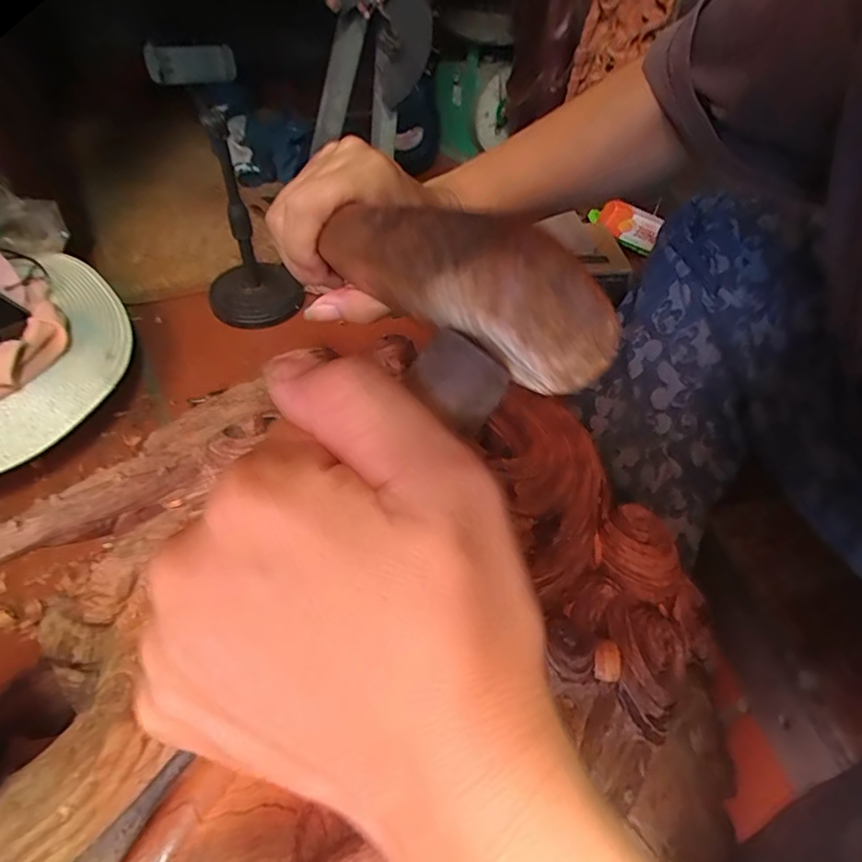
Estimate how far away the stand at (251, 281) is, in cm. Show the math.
Edge pixels: (180, 46), (266, 327)
Actual span ≈ 31.0 cm
Span in the image = √((266 − 180)² + (327 − 46)²) = 294 px
Focal length ≈ 540 px
Distance = focal length × actual span ÷ span in the image = 540 × 31.0 ÷ 294 = 56.9 cm
